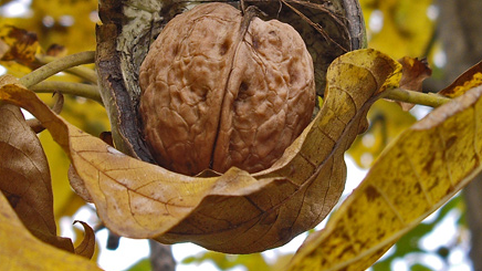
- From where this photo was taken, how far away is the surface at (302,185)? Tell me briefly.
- About 21.3 centimetres.
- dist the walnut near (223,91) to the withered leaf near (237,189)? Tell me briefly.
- They're about 4.0 centimetres apart.
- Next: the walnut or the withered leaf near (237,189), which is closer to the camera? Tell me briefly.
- The withered leaf, I think.
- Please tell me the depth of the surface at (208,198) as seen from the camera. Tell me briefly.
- Somewhere near 19.8 centimetres.
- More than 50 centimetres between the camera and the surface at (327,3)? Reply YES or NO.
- NO
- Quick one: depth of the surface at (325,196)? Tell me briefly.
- The camera is 22.0 centimetres from the surface at (325,196).
